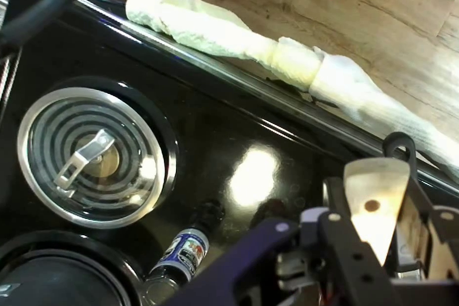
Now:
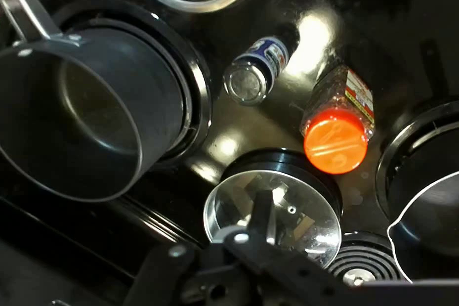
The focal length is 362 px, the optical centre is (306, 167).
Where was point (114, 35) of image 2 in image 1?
[46, 267]
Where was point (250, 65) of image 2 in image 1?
[163, 277]
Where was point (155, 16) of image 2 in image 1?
[83, 236]
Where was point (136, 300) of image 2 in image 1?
on the gripper
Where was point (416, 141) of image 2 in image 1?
hidden
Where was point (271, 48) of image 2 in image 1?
[186, 245]
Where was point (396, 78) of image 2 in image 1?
hidden
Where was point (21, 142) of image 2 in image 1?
out of view
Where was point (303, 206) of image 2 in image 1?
out of view
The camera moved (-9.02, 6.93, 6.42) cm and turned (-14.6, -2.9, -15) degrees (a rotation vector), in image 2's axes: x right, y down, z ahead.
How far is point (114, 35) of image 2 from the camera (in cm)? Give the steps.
Match in image 1: (46, 267)
Lens distortion: small
With the camera's turn undone = (46, 267) rotated by (14.6, 2.9, 15) degrees = (72, 107)
Disparity in y = 107 − 35 = 72 px
Pixels from centre = 107 − 167 = -60 px
Depth = (focal length × move down − pixels from centre × move ahead) ÷ disparity = (362 × 6.93 − (-60) × 6.42) ÷ 72 = (2508.66 − (-385.2)) ÷ 72 = 2893.86 ÷ 72 = 40.2 cm
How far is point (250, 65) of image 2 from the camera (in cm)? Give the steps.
Match in image 1: (163, 277)
Lens distortion: small
With the camera's turn undone = (163, 277) rotated by (14.6, 2.9, 15) degrees = (177, 146)
Disparity in y = 146 − 65 = 81 px
Pixels from centre = 146 − 167 = -21 px
Depth = (focal length × move down − pixels from centre × move ahead) ÷ disparity = (362 × 6.93 − (-21) × 6.42) ÷ 81 = (2508.66 − (-134.82)) ÷ 81 = 2643.48 ÷ 81 = 32.6 cm
